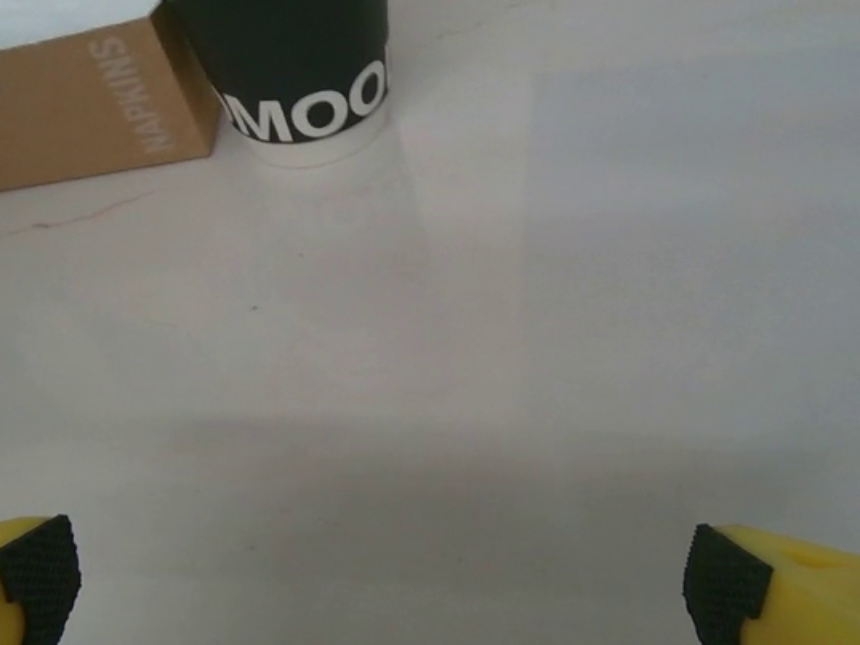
the napkin box at 23,120 vertical displacement from gripper boresight, wrist camera	Up 3.7 cm
end effector lateral offset to the napkin box at 23,120	Left 13.4 cm
the napkin box at 23,120 forward separation from the jaw tips along the tool axis	17.4 cm
